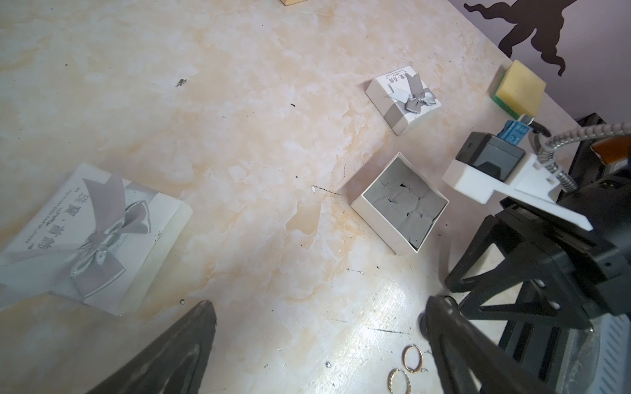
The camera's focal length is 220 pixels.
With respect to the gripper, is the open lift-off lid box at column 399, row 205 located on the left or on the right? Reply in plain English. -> Relative to the gripper, the open lift-off lid box at column 399, row 205 is on the right.
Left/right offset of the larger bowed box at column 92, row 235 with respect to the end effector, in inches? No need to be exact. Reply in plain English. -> The left-right offset of the larger bowed box at column 92, row 235 with respect to the end effector is 6 inches left.
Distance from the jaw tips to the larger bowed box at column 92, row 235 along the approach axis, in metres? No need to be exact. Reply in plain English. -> To be level with the larger bowed box at column 92, row 235, the gripper must still advance 0.05 metres.
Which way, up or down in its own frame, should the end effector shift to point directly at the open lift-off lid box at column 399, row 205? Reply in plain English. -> In the end effector's frame, pointing straight at the open lift-off lid box at column 399, row 205 requires the gripper to move down.
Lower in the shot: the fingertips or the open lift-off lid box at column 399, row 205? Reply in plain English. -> In the shot, the fingertips appear lower than the open lift-off lid box at column 399, row 205.
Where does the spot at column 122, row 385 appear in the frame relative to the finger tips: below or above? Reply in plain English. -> In the frame, the spot at column 122, row 385 is below the finger tips.
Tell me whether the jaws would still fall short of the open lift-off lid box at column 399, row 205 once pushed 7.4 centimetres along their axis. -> yes
